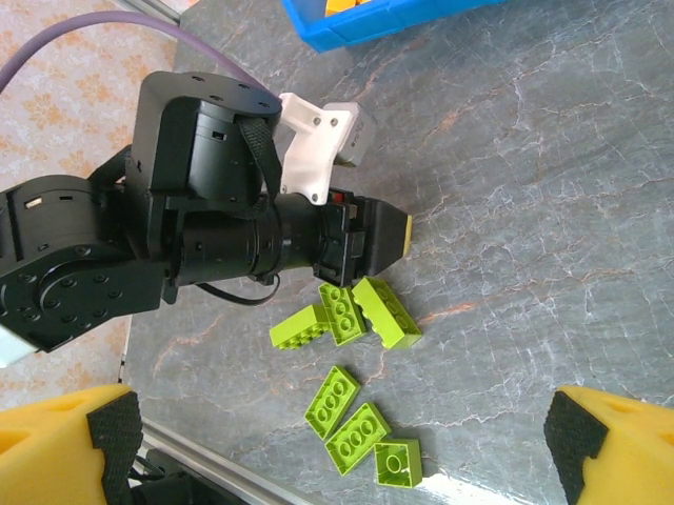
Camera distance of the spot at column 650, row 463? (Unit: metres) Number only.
0.064
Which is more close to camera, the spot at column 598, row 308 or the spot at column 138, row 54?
spot at column 598, row 308
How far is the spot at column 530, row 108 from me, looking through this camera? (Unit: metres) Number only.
0.329
